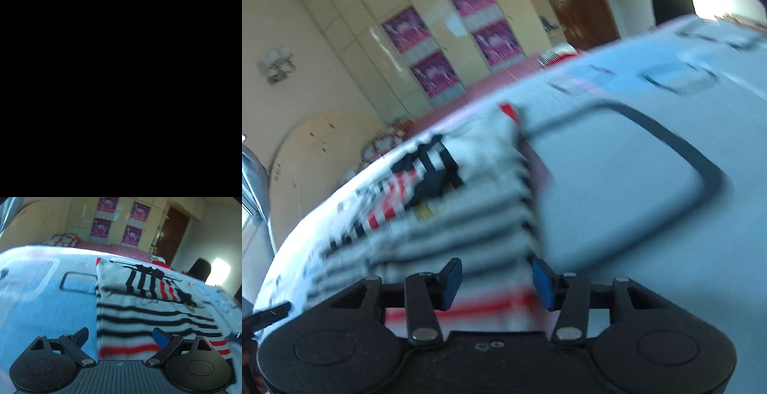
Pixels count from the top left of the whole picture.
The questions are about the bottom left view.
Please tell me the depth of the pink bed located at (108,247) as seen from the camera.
approximately 72in
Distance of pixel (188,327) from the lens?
approximately 10in
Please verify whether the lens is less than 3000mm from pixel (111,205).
yes
